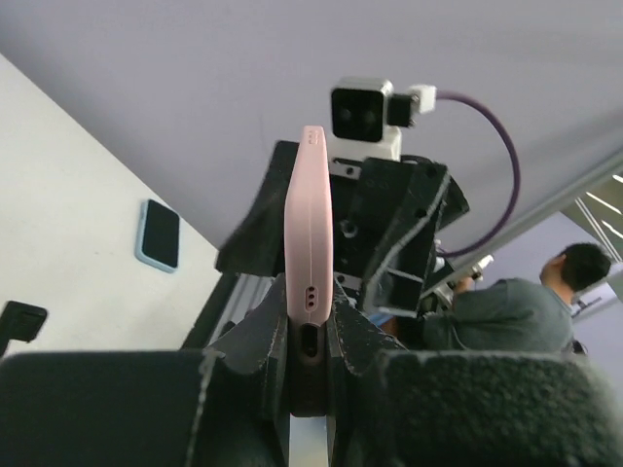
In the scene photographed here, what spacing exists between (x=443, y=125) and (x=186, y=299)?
54.6cm

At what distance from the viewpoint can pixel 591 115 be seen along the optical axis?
26.29 inches

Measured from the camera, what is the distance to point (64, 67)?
70.3 cm

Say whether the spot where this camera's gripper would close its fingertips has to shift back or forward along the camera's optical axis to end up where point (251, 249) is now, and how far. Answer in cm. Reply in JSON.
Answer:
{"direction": "forward", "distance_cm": 8.4}

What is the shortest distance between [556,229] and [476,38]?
2.655 m

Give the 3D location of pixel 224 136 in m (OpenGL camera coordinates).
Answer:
(-0.174, 0.200, -0.741)

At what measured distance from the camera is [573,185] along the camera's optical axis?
0.695 m

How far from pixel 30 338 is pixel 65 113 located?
1.937ft

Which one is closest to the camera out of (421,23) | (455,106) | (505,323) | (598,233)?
(421,23)

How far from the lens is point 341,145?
30.1cm

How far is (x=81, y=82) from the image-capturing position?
713 millimetres

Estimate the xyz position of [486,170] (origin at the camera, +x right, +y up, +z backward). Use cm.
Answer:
(32.7, 13.0, -72.0)

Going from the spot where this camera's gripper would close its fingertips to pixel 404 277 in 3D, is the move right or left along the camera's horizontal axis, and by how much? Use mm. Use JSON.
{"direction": "right", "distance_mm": 60}

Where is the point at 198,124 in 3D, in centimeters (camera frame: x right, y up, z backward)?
(-22.3, 22.2, -73.3)

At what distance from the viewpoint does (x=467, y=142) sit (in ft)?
2.294

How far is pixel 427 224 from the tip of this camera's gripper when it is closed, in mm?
132

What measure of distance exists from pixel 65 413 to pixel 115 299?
56.9cm

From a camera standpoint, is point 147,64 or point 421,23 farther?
point 147,64

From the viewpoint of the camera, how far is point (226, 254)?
20.9 cm

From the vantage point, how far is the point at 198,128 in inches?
29.04

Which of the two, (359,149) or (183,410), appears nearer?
(183,410)

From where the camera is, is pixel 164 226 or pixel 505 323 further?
pixel 505 323

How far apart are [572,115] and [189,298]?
74.4cm

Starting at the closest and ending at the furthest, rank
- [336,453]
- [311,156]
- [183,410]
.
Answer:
[183,410], [336,453], [311,156]

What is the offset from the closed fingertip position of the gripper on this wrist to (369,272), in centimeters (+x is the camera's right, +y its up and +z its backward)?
(3.0, 0.0, -4.7)

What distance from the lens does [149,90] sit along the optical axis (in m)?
0.711

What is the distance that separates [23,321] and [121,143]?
23.73 inches
